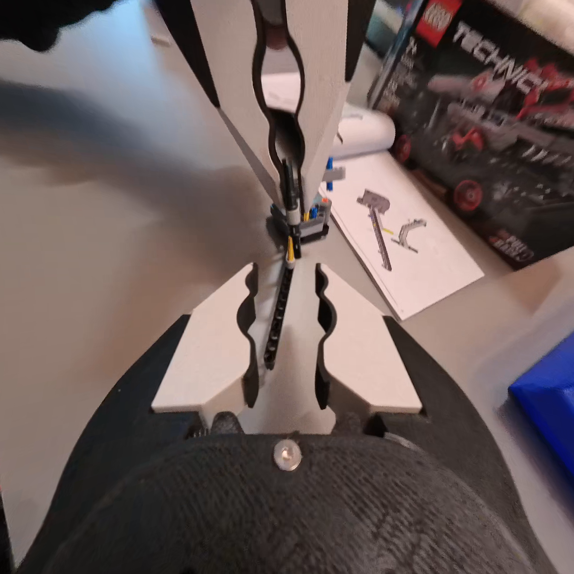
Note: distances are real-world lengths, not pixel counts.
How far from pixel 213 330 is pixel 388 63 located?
0.377m

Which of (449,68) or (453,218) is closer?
(449,68)

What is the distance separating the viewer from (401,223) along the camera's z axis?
270 mm

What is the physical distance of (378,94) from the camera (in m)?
0.295

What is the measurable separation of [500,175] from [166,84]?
387 millimetres

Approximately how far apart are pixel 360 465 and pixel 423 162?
344mm

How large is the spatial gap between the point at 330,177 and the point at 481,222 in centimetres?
21.6

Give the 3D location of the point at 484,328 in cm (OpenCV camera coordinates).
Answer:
(19.3, 4.0, 23.6)

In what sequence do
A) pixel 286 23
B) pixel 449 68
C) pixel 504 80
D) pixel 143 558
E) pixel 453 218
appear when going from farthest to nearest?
1. pixel 453 218
2. pixel 449 68
3. pixel 504 80
4. pixel 286 23
5. pixel 143 558

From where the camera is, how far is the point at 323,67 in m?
0.105

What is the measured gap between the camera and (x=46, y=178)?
0.211 metres

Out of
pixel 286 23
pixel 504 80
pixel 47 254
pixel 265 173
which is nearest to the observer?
pixel 286 23

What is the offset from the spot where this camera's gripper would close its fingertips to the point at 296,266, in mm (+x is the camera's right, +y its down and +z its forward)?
(9, -5, 71)

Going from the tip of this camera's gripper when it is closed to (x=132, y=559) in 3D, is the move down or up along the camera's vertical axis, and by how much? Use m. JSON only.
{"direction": "down", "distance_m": 0.057}

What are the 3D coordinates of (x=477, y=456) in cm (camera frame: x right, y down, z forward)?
(4.2, 3.7, 5.3)

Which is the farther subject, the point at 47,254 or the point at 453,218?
the point at 453,218

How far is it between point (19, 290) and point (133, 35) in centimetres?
36.6

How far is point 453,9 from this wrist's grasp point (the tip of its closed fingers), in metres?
0.279

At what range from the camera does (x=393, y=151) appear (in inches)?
12.38

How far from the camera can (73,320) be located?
171 millimetres

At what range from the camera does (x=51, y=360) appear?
6.27 inches

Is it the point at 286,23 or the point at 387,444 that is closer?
the point at 387,444

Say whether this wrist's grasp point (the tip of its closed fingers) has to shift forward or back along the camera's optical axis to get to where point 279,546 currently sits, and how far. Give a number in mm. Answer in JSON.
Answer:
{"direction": "back", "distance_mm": 114}

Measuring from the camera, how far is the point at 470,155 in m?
0.253

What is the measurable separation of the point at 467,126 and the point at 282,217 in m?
0.213

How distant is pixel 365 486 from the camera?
0.045 meters

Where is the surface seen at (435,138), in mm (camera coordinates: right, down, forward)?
(167, -166, 270)
